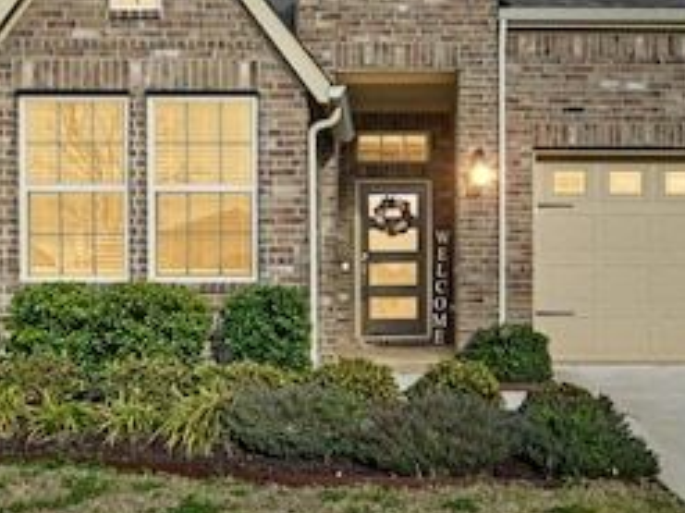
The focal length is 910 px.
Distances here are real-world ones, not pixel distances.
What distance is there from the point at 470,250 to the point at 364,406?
17.5 feet

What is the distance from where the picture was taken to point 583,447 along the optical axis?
20.4 feet

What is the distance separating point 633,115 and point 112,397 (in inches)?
303

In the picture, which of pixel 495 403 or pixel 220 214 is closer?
pixel 495 403

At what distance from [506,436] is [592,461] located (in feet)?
2.08

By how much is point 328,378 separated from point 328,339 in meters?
4.98

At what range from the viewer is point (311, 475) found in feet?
20.9

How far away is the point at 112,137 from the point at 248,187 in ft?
5.53

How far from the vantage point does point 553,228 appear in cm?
1222

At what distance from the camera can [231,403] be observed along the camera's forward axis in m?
7.19

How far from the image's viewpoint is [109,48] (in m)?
10.7

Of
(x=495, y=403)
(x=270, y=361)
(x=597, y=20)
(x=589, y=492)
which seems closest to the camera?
(x=589, y=492)

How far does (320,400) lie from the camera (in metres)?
7.07

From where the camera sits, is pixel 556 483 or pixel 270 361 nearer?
pixel 556 483

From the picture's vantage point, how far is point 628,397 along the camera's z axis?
945 cm

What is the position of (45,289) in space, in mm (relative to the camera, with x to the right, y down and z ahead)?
(-3152, 357, 10004)

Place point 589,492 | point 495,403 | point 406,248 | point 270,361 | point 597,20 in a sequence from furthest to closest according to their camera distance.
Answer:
point 406,248, point 597,20, point 270,361, point 495,403, point 589,492

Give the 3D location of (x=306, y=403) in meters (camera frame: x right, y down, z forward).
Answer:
(-0.26, 1.13, 7.02)

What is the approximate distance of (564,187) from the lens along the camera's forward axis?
12.3 meters

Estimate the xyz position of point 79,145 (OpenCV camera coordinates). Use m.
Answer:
(-3.01, -1.28, 10.74)

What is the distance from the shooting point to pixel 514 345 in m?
10.5

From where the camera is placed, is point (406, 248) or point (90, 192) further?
point (406, 248)

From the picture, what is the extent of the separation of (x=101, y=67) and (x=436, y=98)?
16.7 feet
